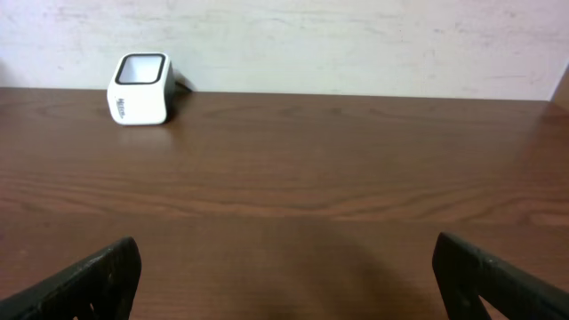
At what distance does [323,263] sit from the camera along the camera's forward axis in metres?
0.263

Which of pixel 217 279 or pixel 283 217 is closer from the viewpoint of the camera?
pixel 217 279

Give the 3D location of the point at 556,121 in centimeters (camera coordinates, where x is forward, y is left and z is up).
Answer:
(50.8, -48.8, 6.7)

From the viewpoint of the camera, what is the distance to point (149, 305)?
0.749 ft

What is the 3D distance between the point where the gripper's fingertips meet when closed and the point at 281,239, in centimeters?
19.5

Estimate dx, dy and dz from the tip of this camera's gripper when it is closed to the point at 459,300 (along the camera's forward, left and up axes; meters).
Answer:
(-0.011, -0.052, -0.007)

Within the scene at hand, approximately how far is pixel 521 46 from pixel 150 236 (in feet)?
2.256

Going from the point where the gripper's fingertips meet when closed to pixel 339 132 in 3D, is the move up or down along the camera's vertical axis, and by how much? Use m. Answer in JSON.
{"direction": "up", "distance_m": 0.078}

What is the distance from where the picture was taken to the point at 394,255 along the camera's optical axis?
0.886ft

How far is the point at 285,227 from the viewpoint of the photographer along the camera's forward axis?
0.975 ft

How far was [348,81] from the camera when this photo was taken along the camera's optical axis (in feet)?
1.876

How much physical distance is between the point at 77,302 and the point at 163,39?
560 millimetres

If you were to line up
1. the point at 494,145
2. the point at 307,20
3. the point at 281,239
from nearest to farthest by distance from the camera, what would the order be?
1. the point at 281,239
2. the point at 494,145
3. the point at 307,20

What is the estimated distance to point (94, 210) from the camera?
313 millimetres

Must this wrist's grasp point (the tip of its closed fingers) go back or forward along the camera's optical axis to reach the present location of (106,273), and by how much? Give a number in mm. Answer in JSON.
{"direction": "back", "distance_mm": 19}

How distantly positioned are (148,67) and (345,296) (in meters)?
0.450

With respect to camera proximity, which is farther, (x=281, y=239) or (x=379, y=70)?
(x=379, y=70)

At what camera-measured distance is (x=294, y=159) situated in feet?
1.305

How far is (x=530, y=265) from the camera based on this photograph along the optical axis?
0.263 meters

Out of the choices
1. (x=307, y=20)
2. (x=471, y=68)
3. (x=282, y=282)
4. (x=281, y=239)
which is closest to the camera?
(x=282, y=282)

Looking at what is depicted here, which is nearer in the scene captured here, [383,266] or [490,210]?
[383,266]

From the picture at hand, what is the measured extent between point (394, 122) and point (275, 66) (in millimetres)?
245

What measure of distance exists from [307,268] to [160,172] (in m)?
0.227

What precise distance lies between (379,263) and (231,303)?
0.135m

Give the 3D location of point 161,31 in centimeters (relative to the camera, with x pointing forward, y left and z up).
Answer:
(52.5, 22.1, 23.3)

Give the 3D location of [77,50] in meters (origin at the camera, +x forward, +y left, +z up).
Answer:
(0.546, 0.390, 0.208)

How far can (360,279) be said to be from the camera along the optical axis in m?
0.250
